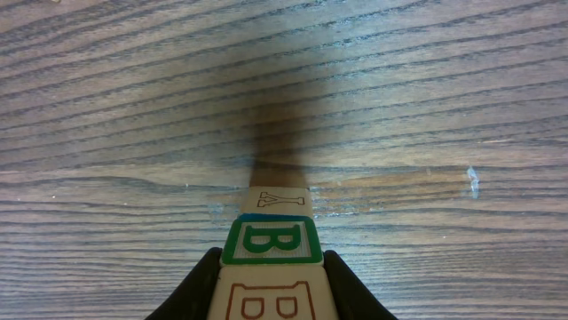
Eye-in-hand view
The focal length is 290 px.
Q: lateral offset of the tower near (x=270, y=242) from the end effector's fingertips. Use centimeters.
Answer: 0.3 centimetres to the left
Is the tower near (x=270, y=242) higher or lower than the gripper's aim point in the wrist camera, and by what distance? Use centimeters.
Answer: 0.9 centimetres up
How far would the fingers have to move in a straight line to touch the pale cube near (x=276, y=300)? Use centimeters.
Answer: roughly 2.5 centimetres
How far away from the viewer does the tower near (x=270, y=242) sit? Use centimeters.
Answer: roughly 9.1 centimetres
